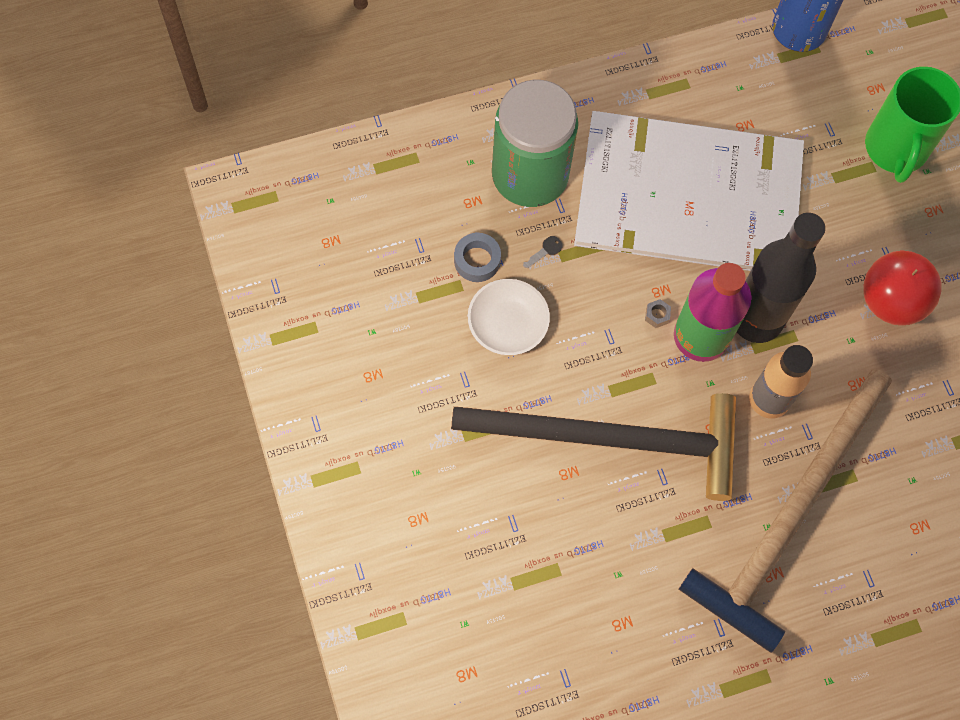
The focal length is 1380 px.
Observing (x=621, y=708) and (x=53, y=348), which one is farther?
(x=53, y=348)

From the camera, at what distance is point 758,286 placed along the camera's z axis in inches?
55.10

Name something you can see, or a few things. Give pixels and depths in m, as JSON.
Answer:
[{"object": "jar", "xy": [534, 143], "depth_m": 1.429}, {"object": "nut", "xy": [661, 307], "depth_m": 1.513}]

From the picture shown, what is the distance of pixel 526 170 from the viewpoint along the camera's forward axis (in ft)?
4.829

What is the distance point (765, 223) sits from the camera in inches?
60.81

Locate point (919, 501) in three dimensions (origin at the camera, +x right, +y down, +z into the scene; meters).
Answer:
(0.461, 0.149, 1.453)

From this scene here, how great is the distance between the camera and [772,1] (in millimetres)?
2757

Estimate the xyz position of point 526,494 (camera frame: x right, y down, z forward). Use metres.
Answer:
(0.049, 0.140, 1.445)

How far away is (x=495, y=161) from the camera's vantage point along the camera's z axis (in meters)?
1.513

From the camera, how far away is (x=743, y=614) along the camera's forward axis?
54.38 inches

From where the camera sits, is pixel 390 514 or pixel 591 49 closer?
pixel 390 514

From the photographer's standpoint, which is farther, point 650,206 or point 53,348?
point 53,348

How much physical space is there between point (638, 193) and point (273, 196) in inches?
16.14

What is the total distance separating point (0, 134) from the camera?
261.4cm

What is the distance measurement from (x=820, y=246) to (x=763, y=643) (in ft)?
1.494

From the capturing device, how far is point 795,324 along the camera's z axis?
1.518 meters

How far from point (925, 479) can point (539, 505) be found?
16.13 inches

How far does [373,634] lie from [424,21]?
1630 mm
